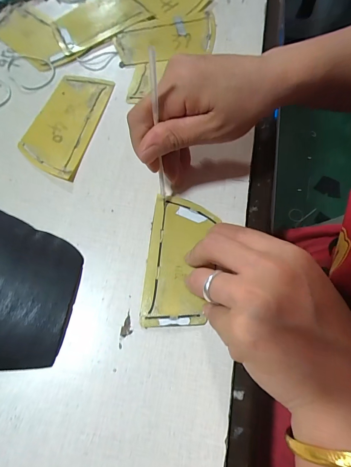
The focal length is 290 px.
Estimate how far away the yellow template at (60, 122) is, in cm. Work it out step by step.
Endpoints: (84, 77), (42, 170)
True size ≈ 10.4 cm
Apparent size = √((84 − 42)² + (170 − 77)²) = 102 px
Distance from the camera = focal length × true size / apparent size = 290 × 10.4 / 102 = 29.6 cm
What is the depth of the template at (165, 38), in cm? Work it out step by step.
Endpoints: (115, 48), (216, 30)
True size ≈ 11.8 cm
Apparent size = √((216 − 115)² + (48 − 30)²) = 103 px
Distance from the camera = focal length × true size / apparent size = 290 × 11.8 / 103 = 33.2 cm
